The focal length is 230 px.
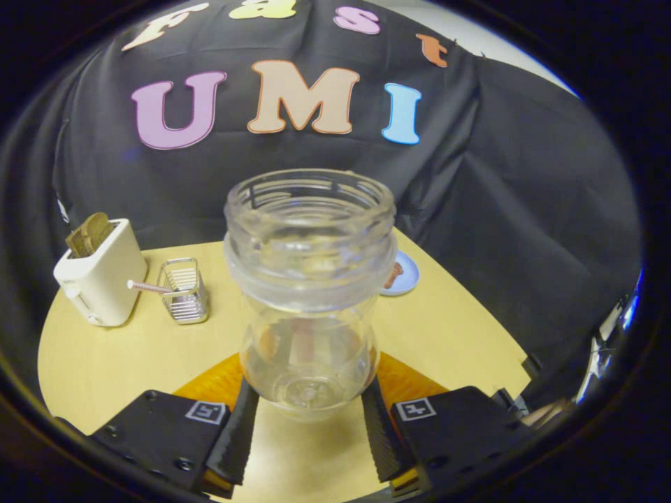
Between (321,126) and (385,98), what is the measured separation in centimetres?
29.5

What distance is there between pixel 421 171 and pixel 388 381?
0.990m

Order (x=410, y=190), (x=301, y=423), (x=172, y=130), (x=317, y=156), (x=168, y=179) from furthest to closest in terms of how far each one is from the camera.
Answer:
(x=410, y=190)
(x=317, y=156)
(x=168, y=179)
(x=172, y=130)
(x=301, y=423)

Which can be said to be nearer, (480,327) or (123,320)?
(123,320)

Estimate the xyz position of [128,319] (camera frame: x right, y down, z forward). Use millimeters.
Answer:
(-387, 145, 282)

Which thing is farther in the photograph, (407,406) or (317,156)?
(317,156)

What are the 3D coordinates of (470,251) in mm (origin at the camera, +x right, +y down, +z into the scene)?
(689, -5, 1028)

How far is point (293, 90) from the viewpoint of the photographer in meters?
0.518

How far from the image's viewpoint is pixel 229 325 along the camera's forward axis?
0.346 metres

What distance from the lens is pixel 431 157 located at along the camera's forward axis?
0.877 metres

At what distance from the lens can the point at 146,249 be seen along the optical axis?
23.59 inches

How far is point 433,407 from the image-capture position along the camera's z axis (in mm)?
63

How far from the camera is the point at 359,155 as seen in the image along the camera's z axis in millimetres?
750

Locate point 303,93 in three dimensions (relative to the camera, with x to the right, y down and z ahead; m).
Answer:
(-0.080, -0.560, 0.536)

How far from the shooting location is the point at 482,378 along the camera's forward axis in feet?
0.986

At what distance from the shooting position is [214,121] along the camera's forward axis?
0.488m

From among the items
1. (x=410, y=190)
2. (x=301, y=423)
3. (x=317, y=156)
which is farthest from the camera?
(x=410, y=190)

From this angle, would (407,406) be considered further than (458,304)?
No

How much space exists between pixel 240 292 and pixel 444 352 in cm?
42.6

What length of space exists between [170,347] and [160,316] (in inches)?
3.20

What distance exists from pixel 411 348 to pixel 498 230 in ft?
2.891

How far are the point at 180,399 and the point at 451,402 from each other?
11.1cm

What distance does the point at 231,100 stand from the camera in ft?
1.526
